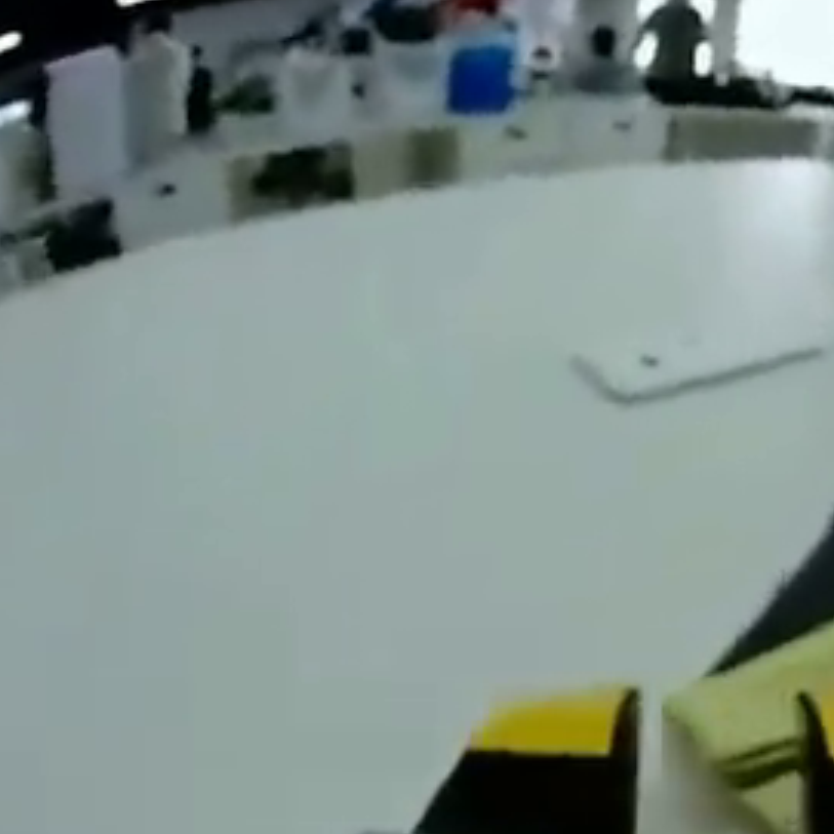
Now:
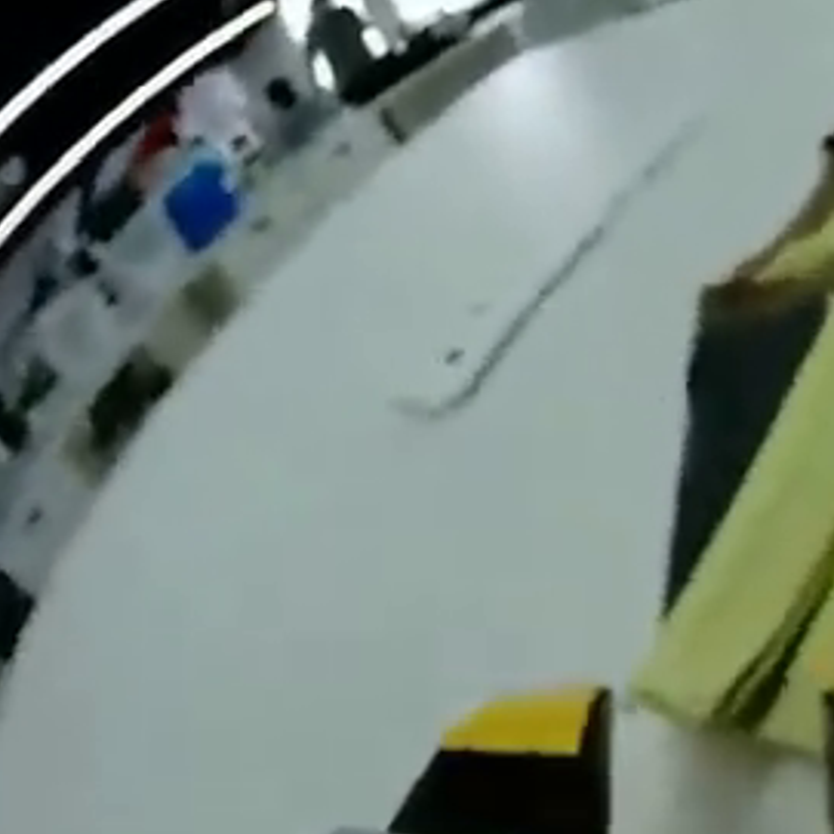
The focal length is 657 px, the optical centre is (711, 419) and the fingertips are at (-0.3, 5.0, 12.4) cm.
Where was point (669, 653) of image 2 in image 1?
[708, 697]
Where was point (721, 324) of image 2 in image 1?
out of view
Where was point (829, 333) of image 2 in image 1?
out of view
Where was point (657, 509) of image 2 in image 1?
[755, 589]
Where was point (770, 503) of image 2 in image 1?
out of view
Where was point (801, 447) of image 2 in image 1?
out of view
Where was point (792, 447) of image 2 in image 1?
out of view
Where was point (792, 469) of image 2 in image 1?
out of view
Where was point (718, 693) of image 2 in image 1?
[741, 748]
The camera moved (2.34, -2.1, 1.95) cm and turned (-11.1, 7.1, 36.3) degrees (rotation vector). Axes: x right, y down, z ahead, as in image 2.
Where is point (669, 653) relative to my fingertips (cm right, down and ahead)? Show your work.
In image 1: (708, 697)
Lens distortion: noticeable, but triangulation still works here
Corrected for the turn = (708, 697) rotated by (11.1, -7.1, -36.3) degrees = (752, 539)
Parallax in y = 539 - 653 = -114 px
Pixels from centre = 539 - 419 = 120 px
Depth = (focal length * move down - pixels from centre * move ahead) / parallax = (657 * (-2.1) - 120 * 1.95) / (-114) = (-1379.7 - 234) / (-114) = -1613.7 / (-114) = 14.2 cm
Right of the camera ~ -0.9 cm
Down from the camera ~ 5.3 cm
Offset = (right, down, depth) - fingertips = (-0.9, 5.3, 14.2) - (-0.3, 5.0, 12.4) = (-0.6, 0.3, 1.8) cm
Between the fingers? no
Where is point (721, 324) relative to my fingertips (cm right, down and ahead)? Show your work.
In image 1: out of view, so can't triangulate
Depth by eye ~ 23.1 cm
Right of the camera = (x - centre x) * depth / focal length = (721 - 711) * 23.1 / 657 = 0.4 cm
Down from the camera = (y - centre y) * depth / focal length = (324 - 419) * 23.1 / 657 = -3.3 cm
Offset = (right, down, depth) - fingertips = (0.4, -3.3, 23.1) - (-0.3, 5.0, 12.4) = (0.7, -8.3, 10.7) cm
Between the fingers? no
